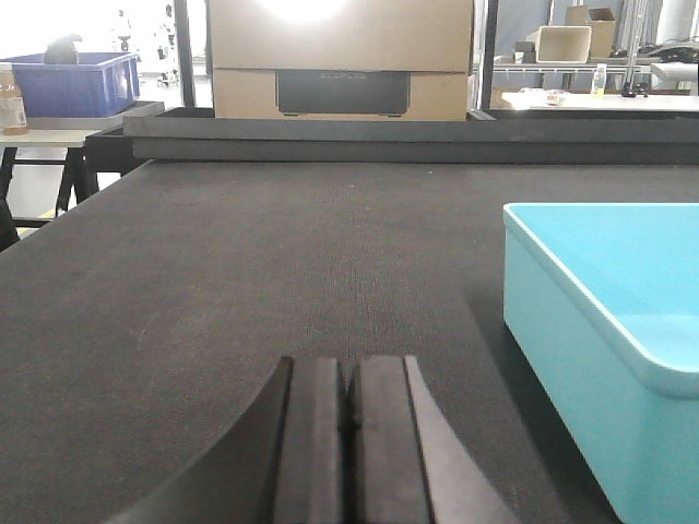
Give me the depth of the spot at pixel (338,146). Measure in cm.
around 98.5 centimetres
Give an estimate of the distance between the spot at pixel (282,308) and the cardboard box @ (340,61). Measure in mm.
around 610 millimetres
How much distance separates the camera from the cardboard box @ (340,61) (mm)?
around 955 millimetres
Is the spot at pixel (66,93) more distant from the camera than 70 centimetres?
yep
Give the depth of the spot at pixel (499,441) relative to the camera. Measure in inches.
around 12.7 inches
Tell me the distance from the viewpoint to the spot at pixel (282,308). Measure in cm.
around 47.7 centimetres
